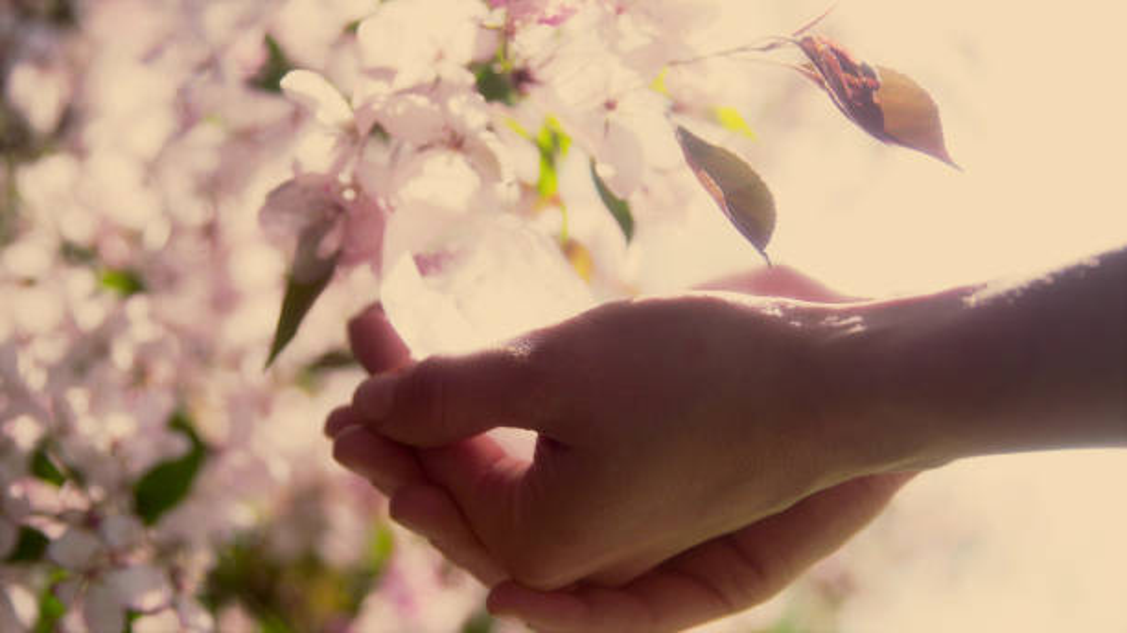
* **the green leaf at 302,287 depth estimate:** 15 inches.
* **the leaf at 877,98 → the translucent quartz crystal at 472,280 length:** 6 inches.
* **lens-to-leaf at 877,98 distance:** 14 inches.
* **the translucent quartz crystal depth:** 15 inches.
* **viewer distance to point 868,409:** 13 inches.
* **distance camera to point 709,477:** 14 inches.
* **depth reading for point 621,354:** 14 inches.
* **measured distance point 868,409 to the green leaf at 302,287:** 7 inches.
